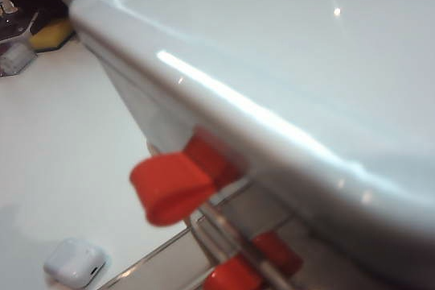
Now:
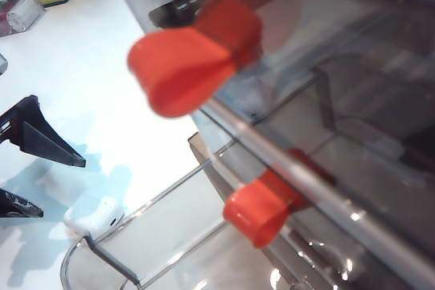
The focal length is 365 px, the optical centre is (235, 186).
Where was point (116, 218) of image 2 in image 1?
[97, 267]
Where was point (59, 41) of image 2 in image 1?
[50, 86]
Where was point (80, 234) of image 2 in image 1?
[61, 284]
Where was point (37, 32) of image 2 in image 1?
[27, 76]
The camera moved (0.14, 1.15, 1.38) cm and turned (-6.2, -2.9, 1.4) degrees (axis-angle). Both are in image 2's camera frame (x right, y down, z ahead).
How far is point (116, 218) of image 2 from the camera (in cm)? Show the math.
Same point in image 1: (97, 267)
Lens distortion: small
With the camera's turn undone = (97, 267) rotated by (6.2, 2.9, -1.4) degrees = (121, 228)
Parallax in y = 228 - 218 = 10 px
Pixels from centre = 228 - 186 = 42 px
Depth = (focal length * move down - pixels from centre * move ahead) / parallax = (365 * 1.15 - 42 * 1.38) / 10 = (419.75 - 57.96) / 10 = 361.79 / 10 = 36.2 cm
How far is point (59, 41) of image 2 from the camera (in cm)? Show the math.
Same point in image 1: (50, 86)
Lens distortion: small
With the camera's turn undone = (50, 86) rotated by (6.2, 2.9, -1.4) degrees = (64, 50)
Parallax in y = 50 - 41 = 9 px, too small to triangulate
Depth ~ 67.9 cm
